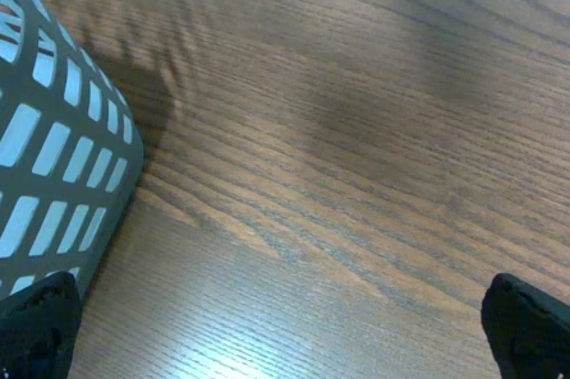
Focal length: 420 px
how far in front of the tool tip is the large grey plastic basket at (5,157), along the approach
[A] 27 mm
[B] 65 mm
[C] 42 mm
B
Shift needed to aim at the large grey plastic basket, excluding any forward motion?
[A] right 101 mm, up 3 mm
[B] left 101 mm, up 3 mm
B
